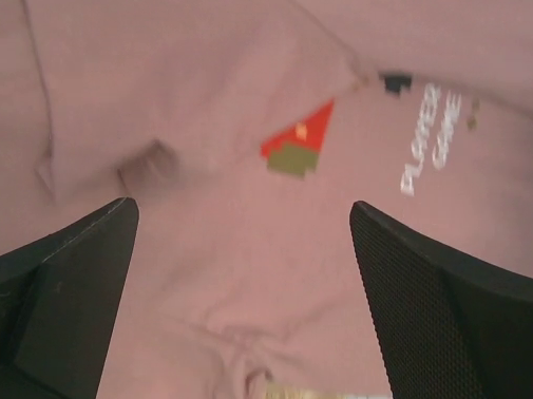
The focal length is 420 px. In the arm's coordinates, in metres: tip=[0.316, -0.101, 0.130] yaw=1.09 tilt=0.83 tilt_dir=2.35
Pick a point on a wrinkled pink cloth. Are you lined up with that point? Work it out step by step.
Wrinkled pink cloth: at (164, 35)
Spot straight below the gripper: (184, 172)
Offset right in the image ≈ -0.012 m
Offset up in the image ≈ 0.082 m
Image right, in the arm's axes = (cos(yaw), sin(yaw)) = (cos(1.09), sin(1.09)) = (0.462, 0.887)
Image up, in the arm's axes = (-sin(yaw), cos(yaw)) = (-0.887, 0.462)
Move = offset right × image right + offset up × image up = -0.012 × (0.462, 0.887) + 0.082 × (-0.887, 0.462) = (-0.078, 0.027) m
New position = tip + move = (0.316, -0.101) + (-0.078, 0.027) = (0.238, -0.074) m
Distance to move = √((-0.078)² + 0.027²) = 0.083 m
Lined up (within 0.02 m)? 0.083 ≥ 0.02, so no
